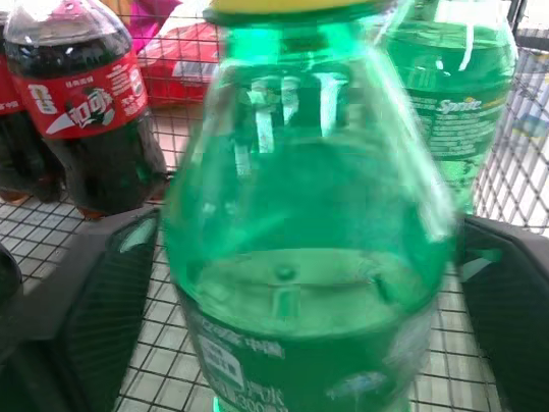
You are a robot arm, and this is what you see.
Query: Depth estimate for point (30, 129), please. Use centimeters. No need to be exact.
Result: 24 centimeters
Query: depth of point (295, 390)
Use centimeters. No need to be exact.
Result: 8 centimeters
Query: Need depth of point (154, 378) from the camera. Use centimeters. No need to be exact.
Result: 18 centimeters
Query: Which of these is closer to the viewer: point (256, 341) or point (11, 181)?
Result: Point (256, 341)
